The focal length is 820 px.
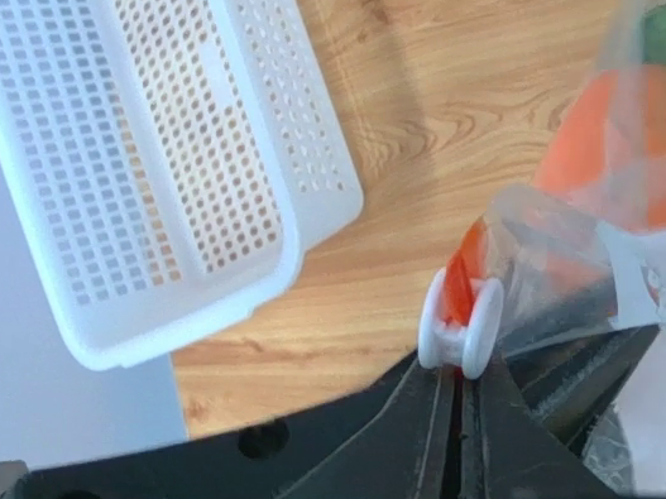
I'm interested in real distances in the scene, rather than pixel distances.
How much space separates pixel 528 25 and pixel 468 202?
10.7 cm

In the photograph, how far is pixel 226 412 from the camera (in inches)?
26.58

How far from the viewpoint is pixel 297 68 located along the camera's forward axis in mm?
508

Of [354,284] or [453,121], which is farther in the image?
[354,284]

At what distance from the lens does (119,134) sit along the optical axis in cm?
67.0

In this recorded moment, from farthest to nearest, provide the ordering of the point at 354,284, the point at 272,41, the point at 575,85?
the point at 354,284 → the point at 272,41 → the point at 575,85

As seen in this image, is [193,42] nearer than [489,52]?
No

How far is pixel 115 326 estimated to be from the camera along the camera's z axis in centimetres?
60.7

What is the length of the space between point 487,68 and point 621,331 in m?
0.323

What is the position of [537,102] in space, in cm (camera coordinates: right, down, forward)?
(11.3, -8.1, 43.9)

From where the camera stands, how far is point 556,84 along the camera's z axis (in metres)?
0.429

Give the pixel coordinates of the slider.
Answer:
(463, 325)

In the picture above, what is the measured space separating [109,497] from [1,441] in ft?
1.880

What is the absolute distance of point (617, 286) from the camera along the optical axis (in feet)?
0.510

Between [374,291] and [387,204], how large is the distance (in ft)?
0.198

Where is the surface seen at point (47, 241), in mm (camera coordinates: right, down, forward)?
(-199, -5, 614)

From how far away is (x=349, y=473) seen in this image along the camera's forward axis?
9.1cm

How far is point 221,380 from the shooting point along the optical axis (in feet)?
2.208
